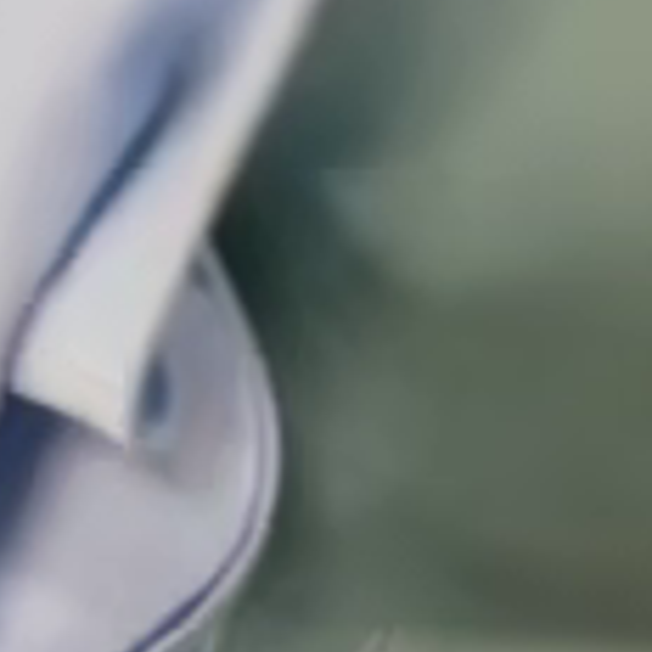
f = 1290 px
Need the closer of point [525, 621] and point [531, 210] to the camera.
point [531, 210]
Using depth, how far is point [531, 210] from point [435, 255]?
0.4 in
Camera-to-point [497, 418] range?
5.8 in
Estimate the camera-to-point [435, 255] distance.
5.6 in
